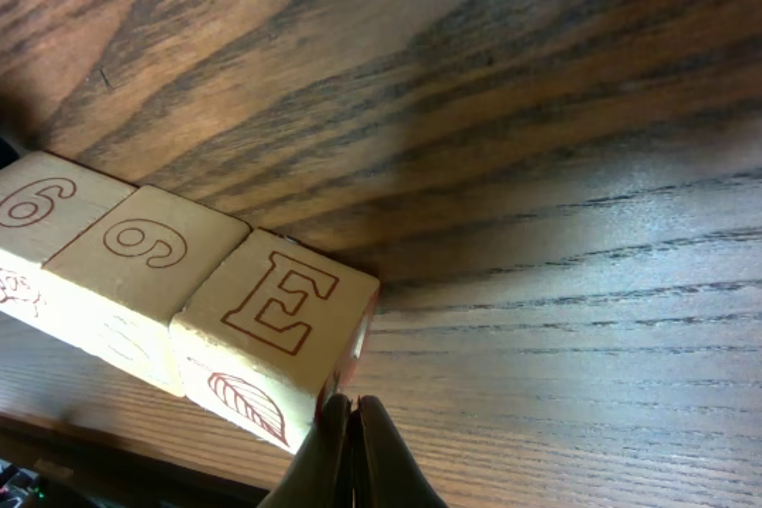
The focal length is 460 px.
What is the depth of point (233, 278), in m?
0.092
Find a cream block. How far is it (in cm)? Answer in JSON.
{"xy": [268, 326], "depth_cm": 8.5}
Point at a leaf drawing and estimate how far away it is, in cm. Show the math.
Location: (234, 390)
Opposite edges: (211, 376), (284, 424)
Size in pixels = √((284 - 211)² + (424 - 376)²) = 87 px
Real size ≈ 1.7 cm
Distance = focal length × real size / size in pixels = 460 × 1.7 / 87 = 9.0 cm
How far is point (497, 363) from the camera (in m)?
0.104
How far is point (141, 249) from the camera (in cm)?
9.4
